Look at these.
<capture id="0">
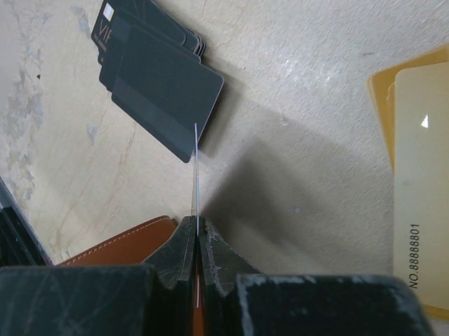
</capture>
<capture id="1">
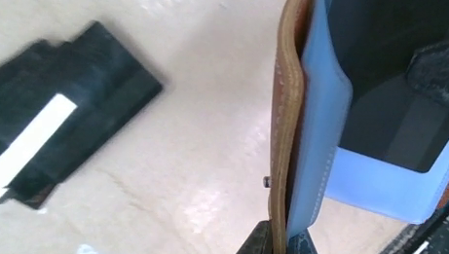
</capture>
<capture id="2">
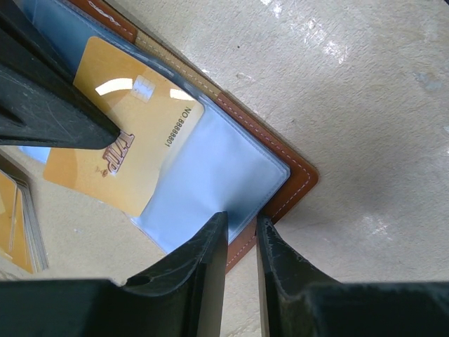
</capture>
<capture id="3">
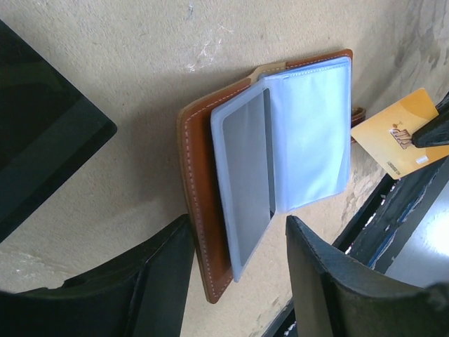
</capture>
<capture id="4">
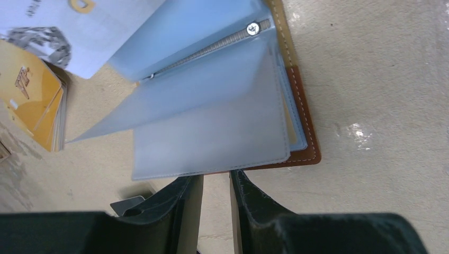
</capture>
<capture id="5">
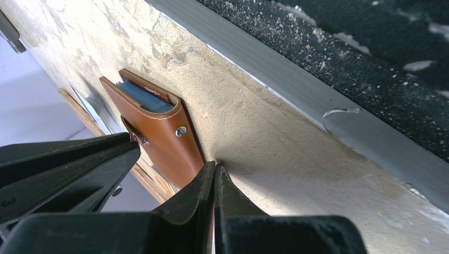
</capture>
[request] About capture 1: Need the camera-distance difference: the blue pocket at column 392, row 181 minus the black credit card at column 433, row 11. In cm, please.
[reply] Roughly 3.5 centimetres.
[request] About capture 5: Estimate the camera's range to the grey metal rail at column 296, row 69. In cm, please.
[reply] Around 8.2 centimetres.
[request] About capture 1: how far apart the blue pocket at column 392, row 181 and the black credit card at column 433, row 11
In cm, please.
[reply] It comes to 6.4 centimetres.
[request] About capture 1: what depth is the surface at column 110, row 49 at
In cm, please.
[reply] The surface at column 110, row 49 sits about 26.2 centimetres away.
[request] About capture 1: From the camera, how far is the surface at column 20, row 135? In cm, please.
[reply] The camera is 26.3 centimetres from the surface at column 20, row 135.
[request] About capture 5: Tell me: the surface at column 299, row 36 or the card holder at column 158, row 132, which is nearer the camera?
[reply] The surface at column 299, row 36 is nearer the lens.
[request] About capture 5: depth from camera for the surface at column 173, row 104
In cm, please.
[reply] About 13.0 centimetres from the camera.
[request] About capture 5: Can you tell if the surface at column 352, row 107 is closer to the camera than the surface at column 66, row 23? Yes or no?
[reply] yes
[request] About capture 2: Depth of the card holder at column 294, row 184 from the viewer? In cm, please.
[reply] 13.4 centimetres or so.
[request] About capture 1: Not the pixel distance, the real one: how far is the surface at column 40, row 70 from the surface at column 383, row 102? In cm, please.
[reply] I'd say 19.8 centimetres.
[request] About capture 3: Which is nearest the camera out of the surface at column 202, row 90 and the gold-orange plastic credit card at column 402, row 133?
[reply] the surface at column 202, row 90
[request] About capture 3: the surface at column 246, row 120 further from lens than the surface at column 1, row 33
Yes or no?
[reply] yes
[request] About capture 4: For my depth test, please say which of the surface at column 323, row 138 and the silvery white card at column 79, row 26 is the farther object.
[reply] the surface at column 323, row 138
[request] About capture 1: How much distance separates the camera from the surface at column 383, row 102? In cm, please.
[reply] Maybe 13.4 centimetres.
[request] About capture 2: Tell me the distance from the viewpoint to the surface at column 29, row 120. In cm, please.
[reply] That's 13.4 centimetres.
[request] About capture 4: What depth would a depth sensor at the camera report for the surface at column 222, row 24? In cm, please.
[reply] Approximately 10.6 centimetres.
